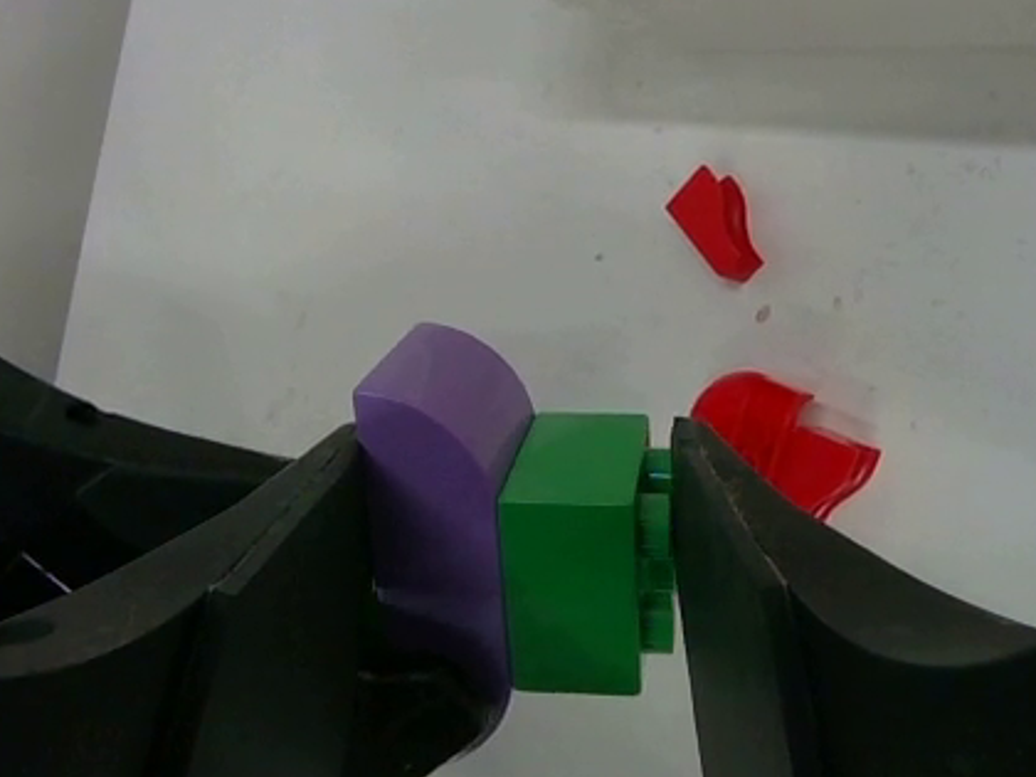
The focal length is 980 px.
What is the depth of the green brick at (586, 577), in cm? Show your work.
Physical size ≈ 4.1 cm
Edge pixels: (579, 416), (591, 692)
Size in the image = √((591 - 579)² + (692 - 416)²) = 276 px
Depth = focal length × physical size / size in the image = 980 × 4.1 / 276 = 14.6 cm
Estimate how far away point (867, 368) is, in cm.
27.5
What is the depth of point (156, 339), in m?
0.566
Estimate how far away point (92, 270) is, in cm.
63.6
